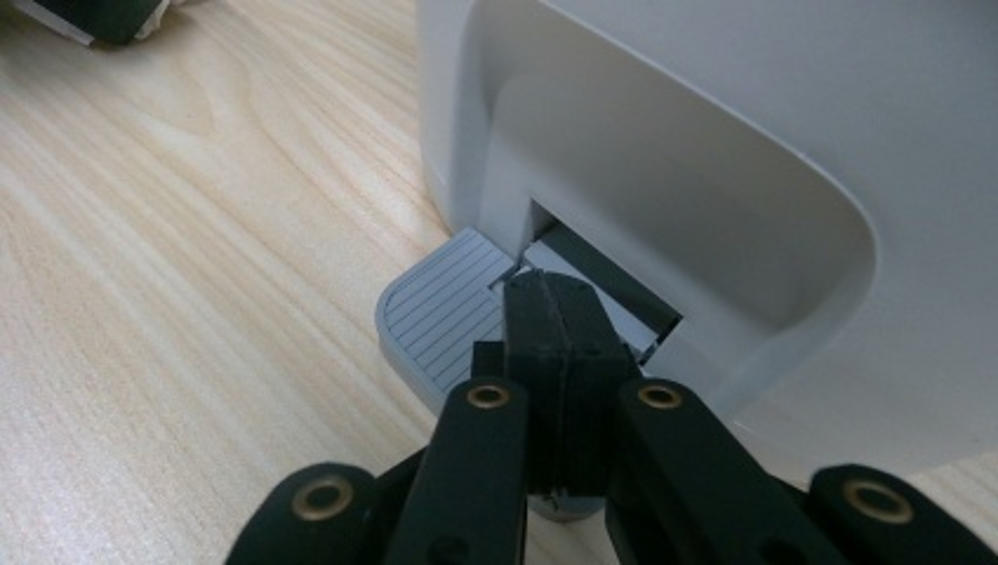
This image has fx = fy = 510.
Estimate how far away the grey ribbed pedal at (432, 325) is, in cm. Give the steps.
Real size ≈ 3.7 cm
Opposite edges: (396, 369), (497, 251)
Size in the image = sqrt((497 - 396)^2 + (369 - 251)^2) = 155 px
Depth = focal length * real size / size in the image = 510 * 3.7 / 155 = 12.2 cm
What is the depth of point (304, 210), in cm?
14.1
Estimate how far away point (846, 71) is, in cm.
5.0
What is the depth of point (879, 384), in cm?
7.3
